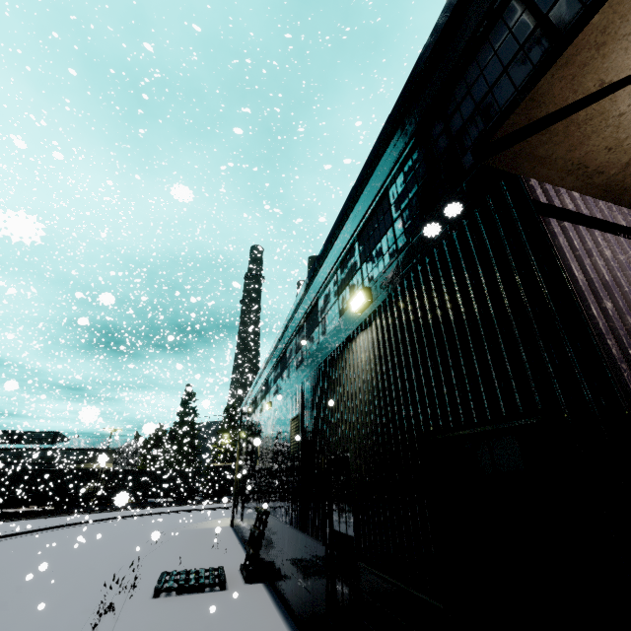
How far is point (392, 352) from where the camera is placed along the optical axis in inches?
171

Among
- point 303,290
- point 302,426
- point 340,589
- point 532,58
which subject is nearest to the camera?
point 532,58

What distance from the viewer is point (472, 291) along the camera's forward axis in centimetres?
306

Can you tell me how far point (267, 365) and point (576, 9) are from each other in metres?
14.2

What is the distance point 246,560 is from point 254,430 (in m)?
6.13

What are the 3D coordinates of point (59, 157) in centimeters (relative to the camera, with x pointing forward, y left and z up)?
(517, 419, 259)

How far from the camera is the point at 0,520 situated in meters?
28.4

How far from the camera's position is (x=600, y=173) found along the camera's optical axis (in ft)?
8.80

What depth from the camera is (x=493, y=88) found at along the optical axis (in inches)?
131

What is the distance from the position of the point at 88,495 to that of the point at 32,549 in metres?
26.7

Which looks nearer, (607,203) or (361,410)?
(607,203)

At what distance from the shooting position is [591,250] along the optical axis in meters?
2.48

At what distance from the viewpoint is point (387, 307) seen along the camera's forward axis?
15.2 feet

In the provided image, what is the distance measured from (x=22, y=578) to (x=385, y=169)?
60.5ft

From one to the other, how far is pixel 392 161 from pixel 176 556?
54.9 feet

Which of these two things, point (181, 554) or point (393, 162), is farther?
point (181, 554)

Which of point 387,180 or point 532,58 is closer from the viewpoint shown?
point 532,58

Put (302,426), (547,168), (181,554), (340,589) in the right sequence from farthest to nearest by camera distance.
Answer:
(181,554) → (302,426) → (340,589) → (547,168)

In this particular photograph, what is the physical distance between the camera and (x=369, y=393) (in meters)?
4.86

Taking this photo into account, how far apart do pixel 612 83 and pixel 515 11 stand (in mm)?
1891

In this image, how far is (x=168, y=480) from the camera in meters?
44.8

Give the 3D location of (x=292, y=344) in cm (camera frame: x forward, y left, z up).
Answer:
(1118, 82, -103)

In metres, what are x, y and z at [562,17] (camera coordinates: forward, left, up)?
(2.66, -2.08, 2.51)
